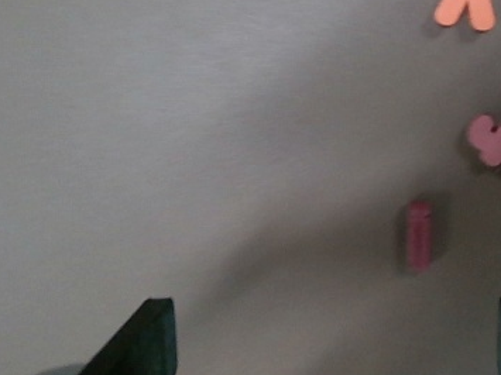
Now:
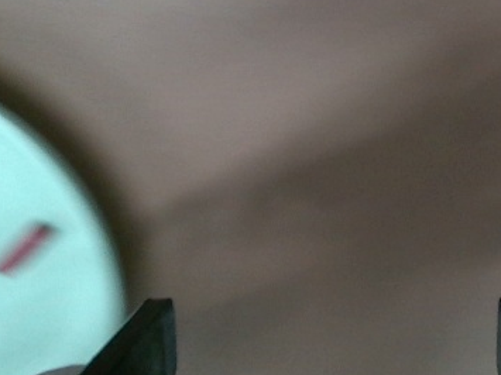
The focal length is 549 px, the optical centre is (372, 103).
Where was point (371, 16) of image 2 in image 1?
[83, 245]
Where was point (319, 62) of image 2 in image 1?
[44, 297]
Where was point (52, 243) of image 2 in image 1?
out of view
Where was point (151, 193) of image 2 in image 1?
out of view
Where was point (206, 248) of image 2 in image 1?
out of view
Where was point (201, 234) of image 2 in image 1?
out of view
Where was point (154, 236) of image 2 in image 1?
out of view
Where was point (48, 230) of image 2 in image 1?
out of view
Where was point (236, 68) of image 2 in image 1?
out of view
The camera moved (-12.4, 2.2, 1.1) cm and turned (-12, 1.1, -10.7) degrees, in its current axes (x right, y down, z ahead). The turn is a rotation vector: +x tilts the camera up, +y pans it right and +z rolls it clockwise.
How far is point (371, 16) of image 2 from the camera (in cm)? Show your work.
In image 1: (83, 245)
Lens distortion: small
Without the rotation = (83, 245) rotated by (12, -1.1, 10.7) degrees = (65, 73)
Disparity in x = 65 - 371 = -306 px
Pixels from centre = 65 - 372 = -307 px
Depth = (focal length × move right - pixels from centre × move ahead) / disparity = (549 × (-12.4) - (-307) × 1.1) / (-306) = (-6807.6 - (-337.7)) / (-306) = -6469.9 / (-306) = 21.1 cm
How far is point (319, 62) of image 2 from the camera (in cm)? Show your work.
In image 1: (44, 297)
Lens distortion: small
Without the rotation = (44, 297) rotated by (12, -1.1, 10.7) degrees = (23, 115)
Disparity in x = 23 - 319 = -296 px
Pixels from centre = 23 - 372 = -349 px
Depth = (focal length × move right - pixels from centre × move ahead) / disparity = (549 × (-12.4) - (-349) × 1.1) / (-296) = (-6807.6 - (-383.9)) / (-296) = -6423.7 / (-296) = 21.7 cm
